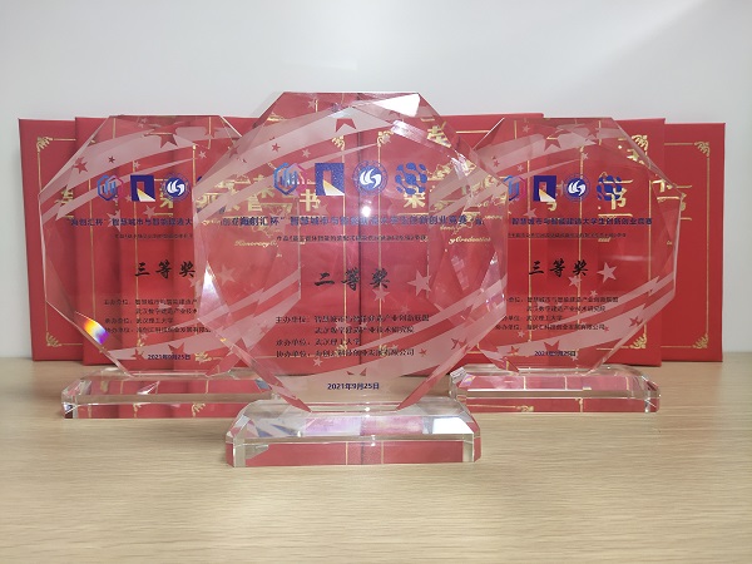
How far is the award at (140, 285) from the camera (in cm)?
42.8
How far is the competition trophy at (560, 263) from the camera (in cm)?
43.7
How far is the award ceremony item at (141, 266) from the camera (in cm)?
42.8
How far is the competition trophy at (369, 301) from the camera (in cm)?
35.0
